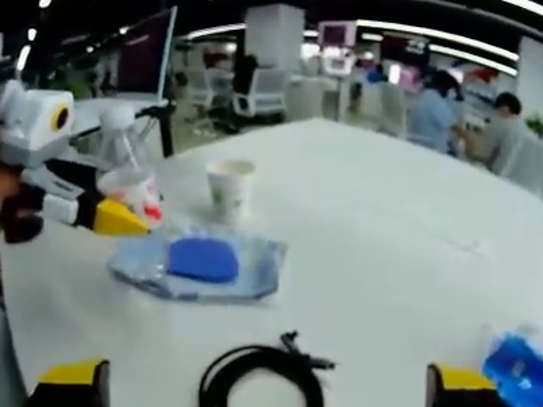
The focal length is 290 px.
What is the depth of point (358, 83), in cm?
451.0
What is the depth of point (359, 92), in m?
4.570
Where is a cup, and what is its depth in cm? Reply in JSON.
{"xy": [230, 177], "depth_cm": 38.1}
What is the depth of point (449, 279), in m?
0.332
